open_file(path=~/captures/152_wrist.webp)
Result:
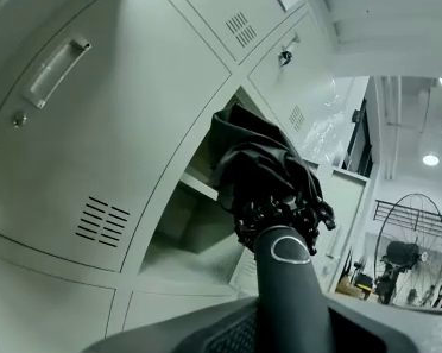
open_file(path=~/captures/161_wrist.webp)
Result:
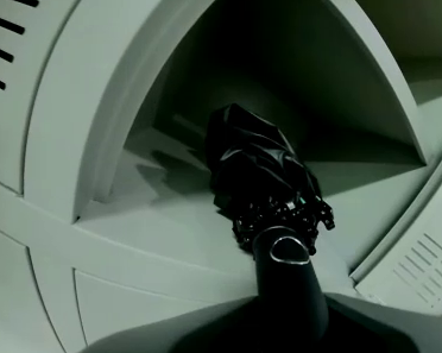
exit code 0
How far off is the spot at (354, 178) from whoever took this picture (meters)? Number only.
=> 0.25
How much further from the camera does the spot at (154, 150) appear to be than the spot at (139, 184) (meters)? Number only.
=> 0.08
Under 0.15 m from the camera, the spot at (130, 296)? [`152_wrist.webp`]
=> no
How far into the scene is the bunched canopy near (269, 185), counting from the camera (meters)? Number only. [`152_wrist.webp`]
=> 0.11
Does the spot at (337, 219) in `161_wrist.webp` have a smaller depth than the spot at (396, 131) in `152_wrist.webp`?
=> yes
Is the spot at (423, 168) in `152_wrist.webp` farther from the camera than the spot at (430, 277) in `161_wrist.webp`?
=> yes
